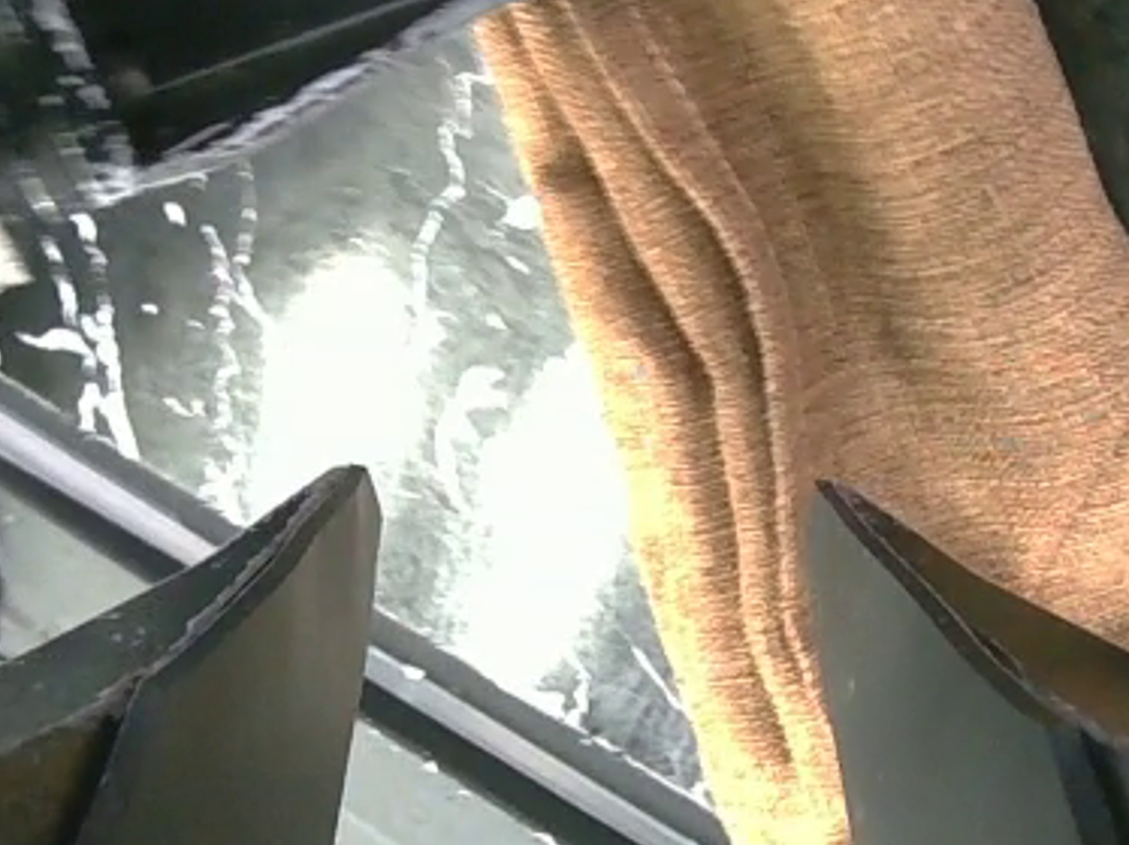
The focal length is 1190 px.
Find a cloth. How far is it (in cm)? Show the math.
Pixel: (843, 264)
Edge pixels: (554, 259), (1069, 104)
Size in pixels = √((1069 − 554)² + (259 − 104)²) = 538 px
Actual size ≈ 7.5 cm
Distance from the camera = focal length × actual size / size in pixels = 1190 × 7.5 / 538 = 16.6 cm
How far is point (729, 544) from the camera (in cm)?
18.5
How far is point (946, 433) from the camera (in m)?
0.171
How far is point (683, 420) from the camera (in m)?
0.179
